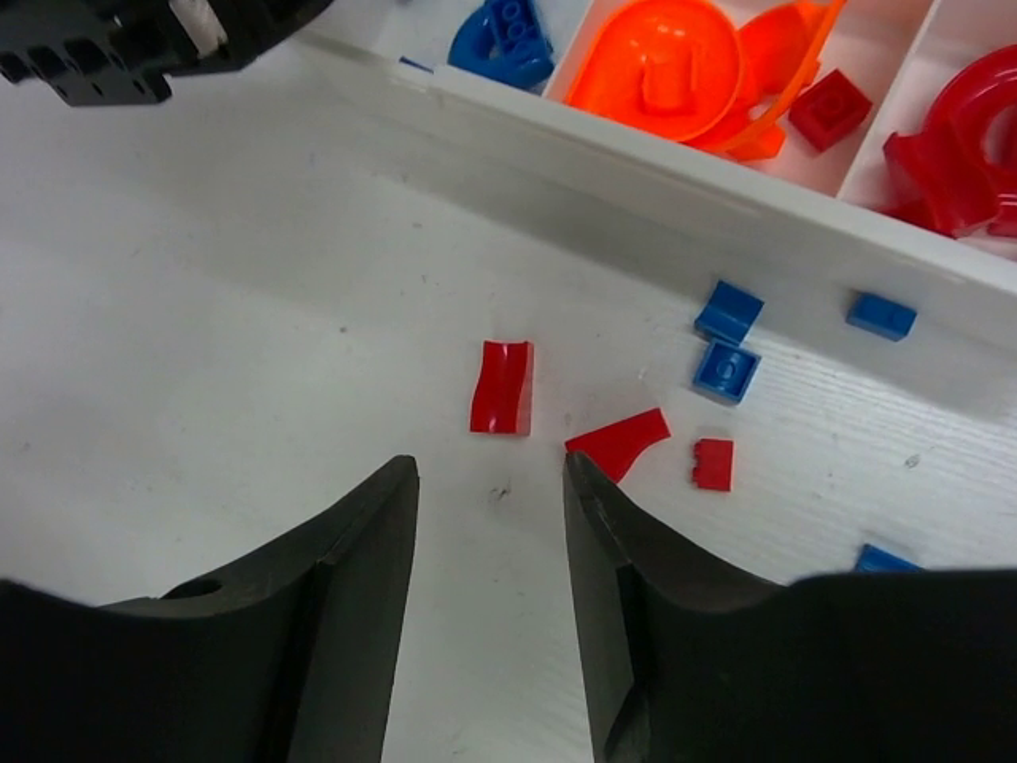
Which direction, right or left as seen in the image, should the red brick at x=831, y=108 be nudged to get it closer to the red curved lego at x=506, y=387?
Answer:
Left
If you listed the objects in the order a Hebrew reader scans a line, which comes first, the red curved lego at x=506, y=387 or the red brick at x=831, y=108?
Answer:
The red brick
